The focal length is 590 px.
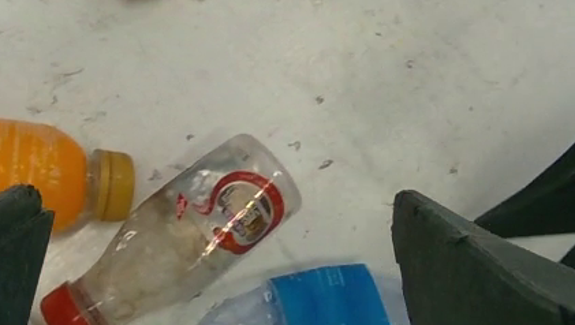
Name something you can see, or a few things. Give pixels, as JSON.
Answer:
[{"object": "red-capped clear bottle", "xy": [186, 235]}]

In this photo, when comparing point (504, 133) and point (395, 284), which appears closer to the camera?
point (395, 284)

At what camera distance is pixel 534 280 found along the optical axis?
0.092 metres

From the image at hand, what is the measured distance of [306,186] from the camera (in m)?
0.390

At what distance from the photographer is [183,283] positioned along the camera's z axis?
308 millimetres

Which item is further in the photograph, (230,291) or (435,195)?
(435,195)

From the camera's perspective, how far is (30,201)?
13.4 cm

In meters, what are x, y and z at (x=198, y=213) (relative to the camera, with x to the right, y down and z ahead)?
(-0.047, 0.027, 0.311)

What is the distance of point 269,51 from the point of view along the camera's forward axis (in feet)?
1.315

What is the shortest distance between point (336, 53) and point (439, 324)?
31.7 centimetres

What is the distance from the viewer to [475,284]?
0.101 metres

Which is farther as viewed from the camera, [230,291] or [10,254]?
[230,291]

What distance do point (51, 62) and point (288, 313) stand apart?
8.17 inches

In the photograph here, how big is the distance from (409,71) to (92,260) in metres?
0.254

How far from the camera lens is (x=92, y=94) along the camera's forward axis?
0.357 m

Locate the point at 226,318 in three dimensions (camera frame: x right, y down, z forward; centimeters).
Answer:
(-3.5, 8.6, 32.9)

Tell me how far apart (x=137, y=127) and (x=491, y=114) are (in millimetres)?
258

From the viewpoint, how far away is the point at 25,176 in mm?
280
